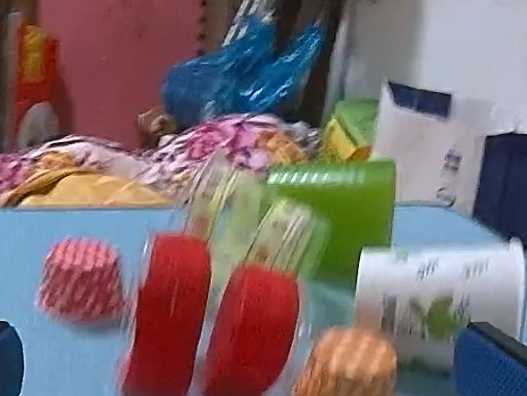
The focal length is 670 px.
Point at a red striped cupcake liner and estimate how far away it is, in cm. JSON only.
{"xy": [83, 280], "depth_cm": 32.3}
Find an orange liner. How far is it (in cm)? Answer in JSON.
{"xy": [347, 378], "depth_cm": 26.2}
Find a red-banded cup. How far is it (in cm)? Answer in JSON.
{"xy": [252, 334], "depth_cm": 25.6}
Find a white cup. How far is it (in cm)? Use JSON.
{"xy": [443, 289], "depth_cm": 28.9}
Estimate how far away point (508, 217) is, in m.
0.861
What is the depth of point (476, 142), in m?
0.813
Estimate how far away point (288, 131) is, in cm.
133.7
